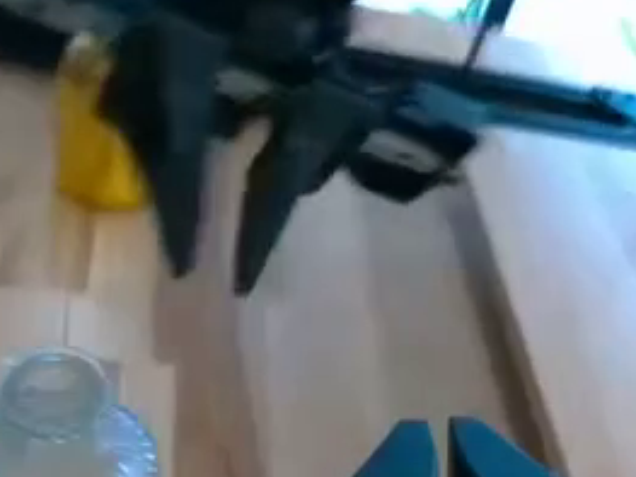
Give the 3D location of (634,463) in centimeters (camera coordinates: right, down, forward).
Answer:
(14.1, 9.9, 33.3)

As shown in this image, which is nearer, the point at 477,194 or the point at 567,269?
the point at 567,269

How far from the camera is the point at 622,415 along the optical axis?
35.2 cm

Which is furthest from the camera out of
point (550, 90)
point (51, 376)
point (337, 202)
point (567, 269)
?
point (550, 90)

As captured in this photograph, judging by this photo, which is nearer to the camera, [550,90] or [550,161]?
[550,161]

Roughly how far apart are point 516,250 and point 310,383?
13.6 centimetres

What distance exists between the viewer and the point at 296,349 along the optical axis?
0.40 m

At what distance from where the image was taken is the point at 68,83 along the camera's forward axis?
1.320 ft

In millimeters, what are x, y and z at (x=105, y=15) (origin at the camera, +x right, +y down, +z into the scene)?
(-71, -74, 275)

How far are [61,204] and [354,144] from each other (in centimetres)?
20.1

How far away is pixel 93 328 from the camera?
37.7 cm

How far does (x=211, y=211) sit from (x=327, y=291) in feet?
0.27

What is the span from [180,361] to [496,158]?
236mm

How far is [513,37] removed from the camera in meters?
0.70

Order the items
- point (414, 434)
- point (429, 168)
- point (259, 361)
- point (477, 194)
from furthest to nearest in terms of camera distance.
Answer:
point (477, 194)
point (259, 361)
point (429, 168)
point (414, 434)

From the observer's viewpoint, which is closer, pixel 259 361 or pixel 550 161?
pixel 259 361

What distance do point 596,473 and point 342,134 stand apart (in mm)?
181

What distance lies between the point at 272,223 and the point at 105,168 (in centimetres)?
19.4

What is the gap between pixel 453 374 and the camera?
1.335 feet

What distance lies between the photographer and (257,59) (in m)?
0.28

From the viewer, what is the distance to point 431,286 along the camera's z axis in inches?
17.82

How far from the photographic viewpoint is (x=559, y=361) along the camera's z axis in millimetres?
370

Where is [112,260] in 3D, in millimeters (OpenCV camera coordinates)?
(-105, 12, 412)
